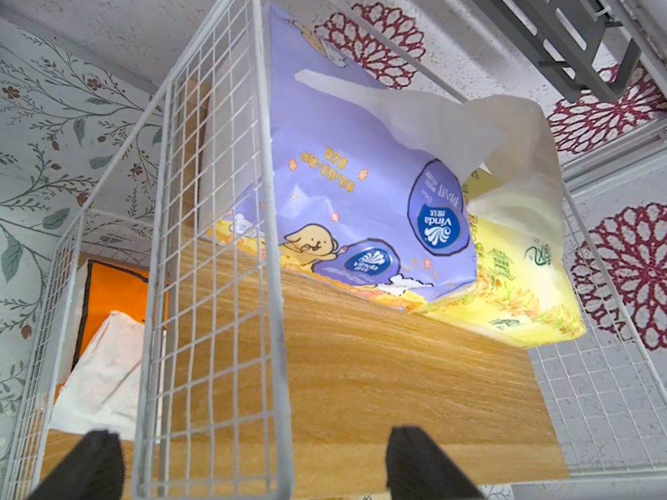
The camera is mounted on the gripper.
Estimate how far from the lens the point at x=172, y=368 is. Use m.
about 0.157 m

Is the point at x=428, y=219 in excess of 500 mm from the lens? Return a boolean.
false

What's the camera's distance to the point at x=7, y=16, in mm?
about 397 mm

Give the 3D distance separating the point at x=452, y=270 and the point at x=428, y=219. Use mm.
about 28 mm

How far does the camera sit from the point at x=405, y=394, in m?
about 0.236 m

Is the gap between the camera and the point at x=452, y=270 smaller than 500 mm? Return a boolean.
true

